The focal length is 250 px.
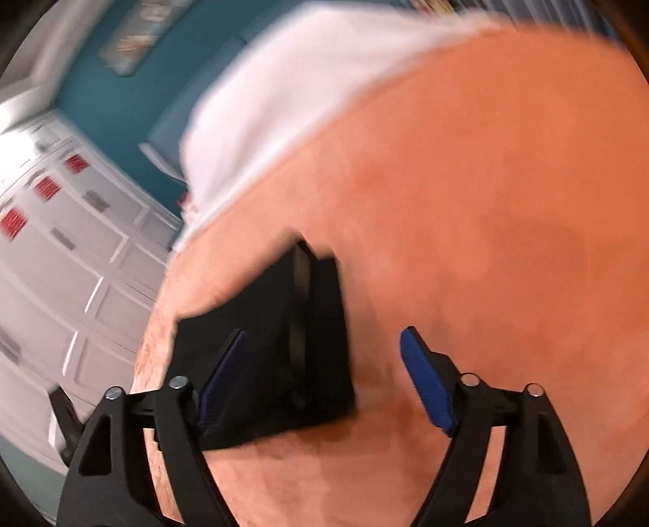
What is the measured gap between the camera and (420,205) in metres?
0.229

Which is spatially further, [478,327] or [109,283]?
[109,283]

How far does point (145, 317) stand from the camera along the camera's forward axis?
1.369 metres

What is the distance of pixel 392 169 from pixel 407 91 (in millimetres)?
281

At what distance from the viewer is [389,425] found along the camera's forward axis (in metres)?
0.141

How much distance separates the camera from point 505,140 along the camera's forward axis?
0.190m

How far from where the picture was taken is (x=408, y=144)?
0.297m

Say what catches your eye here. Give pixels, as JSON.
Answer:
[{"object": "pants", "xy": [283, 349]}]

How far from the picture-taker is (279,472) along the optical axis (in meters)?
0.166

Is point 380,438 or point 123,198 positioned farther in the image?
point 123,198

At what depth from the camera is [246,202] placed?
0.632 metres

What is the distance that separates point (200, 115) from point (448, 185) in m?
1.148

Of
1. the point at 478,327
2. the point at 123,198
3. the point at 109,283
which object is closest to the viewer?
the point at 478,327

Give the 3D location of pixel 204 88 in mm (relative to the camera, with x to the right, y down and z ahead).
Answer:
(-814, -1241, 1236)

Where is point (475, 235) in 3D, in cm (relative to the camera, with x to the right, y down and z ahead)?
(12.2, -2.6, 17.3)

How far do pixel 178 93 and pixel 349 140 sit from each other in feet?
5.714

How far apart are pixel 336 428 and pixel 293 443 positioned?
4.8 centimetres

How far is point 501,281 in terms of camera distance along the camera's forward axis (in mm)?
141
